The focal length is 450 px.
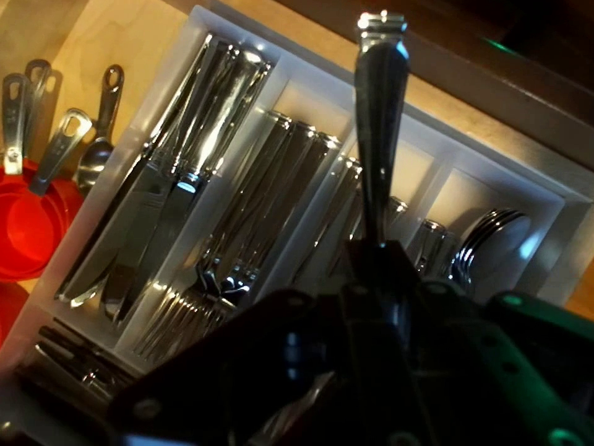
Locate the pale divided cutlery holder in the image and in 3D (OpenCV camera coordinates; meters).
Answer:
(153,118), at (-0.112, -0.081, 0.350)

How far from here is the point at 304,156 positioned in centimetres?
35.3

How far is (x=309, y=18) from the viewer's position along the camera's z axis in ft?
1.145

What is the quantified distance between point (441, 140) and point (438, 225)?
63mm

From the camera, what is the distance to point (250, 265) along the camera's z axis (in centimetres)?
35.1

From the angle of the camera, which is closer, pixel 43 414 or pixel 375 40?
pixel 375 40

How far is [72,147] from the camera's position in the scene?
1.086 feet

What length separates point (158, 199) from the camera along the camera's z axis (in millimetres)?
353

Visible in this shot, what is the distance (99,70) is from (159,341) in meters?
0.228

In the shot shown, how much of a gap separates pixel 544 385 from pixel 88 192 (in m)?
0.346

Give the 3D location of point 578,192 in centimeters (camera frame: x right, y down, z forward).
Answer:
(18.0, -1.9, 29.6)

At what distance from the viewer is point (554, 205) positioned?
12.25 inches

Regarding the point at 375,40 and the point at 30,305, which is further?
the point at 30,305

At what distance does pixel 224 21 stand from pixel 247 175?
12.1 centimetres

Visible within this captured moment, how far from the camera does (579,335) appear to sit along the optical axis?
0.107 metres

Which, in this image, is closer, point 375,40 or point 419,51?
point 375,40

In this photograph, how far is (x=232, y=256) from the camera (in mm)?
353

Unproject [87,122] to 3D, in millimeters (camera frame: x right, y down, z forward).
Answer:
(-154, -74, 331)
